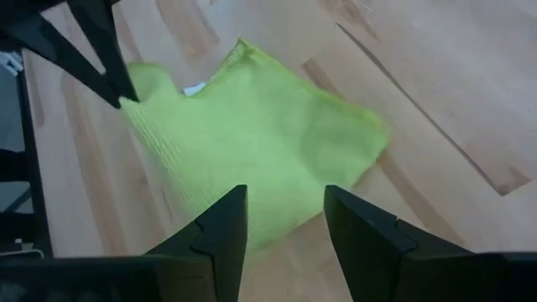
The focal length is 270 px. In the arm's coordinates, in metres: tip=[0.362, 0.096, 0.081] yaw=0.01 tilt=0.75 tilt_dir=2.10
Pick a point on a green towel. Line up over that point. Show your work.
Green towel: pixel (263, 133)
Where the gripper would land: (338, 210)
Gap right in the image ≈ -0.050 m
Gap up in the image ≈ 0.059 m
Image right, in the arm's axes = (cos(yaw), sin(yaw)) = (cos(0.01), sin(0.01)) = (1.000, 0.010)
Image up, in the arm's axes = (-sin(yaw), cos(yaw)) = (-0.010, 1.000)
Move = gap right × image right + gap up × image up = -0.050 × (1.000, 0.010) + 0.059 × (-0.010, 1.000) = (-0.051, 0.058) m
Goal = tip + move = (0.362, 0.096) + (-0.051, 0.058) = (0.311, 0.154) m
Length of the move = √((-0.051)² + 0.058²) = 0.077 m
Already lined up (within 0.02 m)? 0.077 ≥ 0.02, so no
